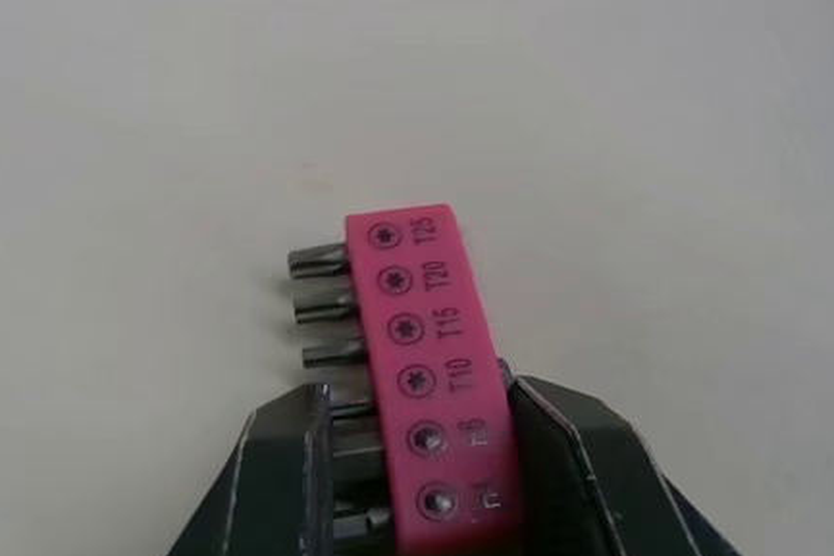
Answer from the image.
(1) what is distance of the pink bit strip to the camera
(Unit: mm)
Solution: Looks like 89 millimeters.
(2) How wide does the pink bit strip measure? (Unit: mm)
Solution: It's about 15 millimeters across.
